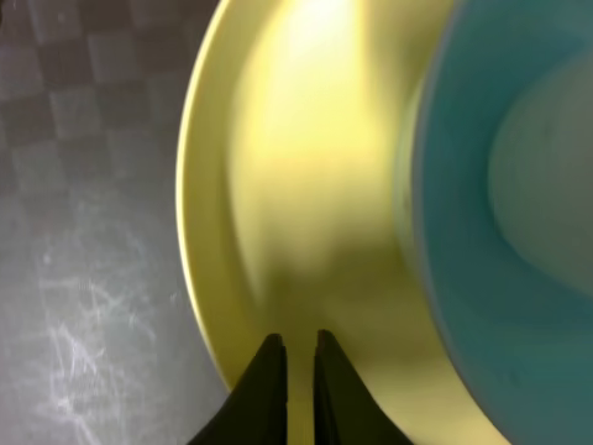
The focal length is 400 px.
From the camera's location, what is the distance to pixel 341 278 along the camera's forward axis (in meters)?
0.110

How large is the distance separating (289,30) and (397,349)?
0.090m

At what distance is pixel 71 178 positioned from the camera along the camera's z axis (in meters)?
0.104

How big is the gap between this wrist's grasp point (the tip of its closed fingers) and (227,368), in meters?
0.019

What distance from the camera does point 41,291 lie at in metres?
0.105

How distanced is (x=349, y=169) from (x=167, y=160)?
48mm

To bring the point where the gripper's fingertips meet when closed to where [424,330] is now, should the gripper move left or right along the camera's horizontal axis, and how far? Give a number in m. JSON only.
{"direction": "right", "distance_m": 0.038}

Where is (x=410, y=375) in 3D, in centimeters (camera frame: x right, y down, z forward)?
(3.2, 4.3, 11.4)

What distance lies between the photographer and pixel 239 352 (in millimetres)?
105

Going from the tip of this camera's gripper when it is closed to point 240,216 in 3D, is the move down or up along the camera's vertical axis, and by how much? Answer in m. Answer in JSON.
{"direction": "up", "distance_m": 0.036}

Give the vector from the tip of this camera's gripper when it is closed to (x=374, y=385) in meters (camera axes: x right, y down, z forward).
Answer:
(0.023, 0.011, 0.018)

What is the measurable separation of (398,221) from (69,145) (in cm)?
9.0

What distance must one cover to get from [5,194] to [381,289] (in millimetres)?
103

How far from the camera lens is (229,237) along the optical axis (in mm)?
105

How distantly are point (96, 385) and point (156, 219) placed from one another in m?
0.049

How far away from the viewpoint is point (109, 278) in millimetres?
107

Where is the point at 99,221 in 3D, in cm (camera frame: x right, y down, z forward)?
(-5.2, 0.0, 10.5)

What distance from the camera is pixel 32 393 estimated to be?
4.23 inches

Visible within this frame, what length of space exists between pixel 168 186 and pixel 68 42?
0.145 ft

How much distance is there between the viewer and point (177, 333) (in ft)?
0.360

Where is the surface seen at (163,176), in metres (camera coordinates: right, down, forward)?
(-0.035, -0.012, 0.106)

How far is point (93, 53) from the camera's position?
0.334 feet
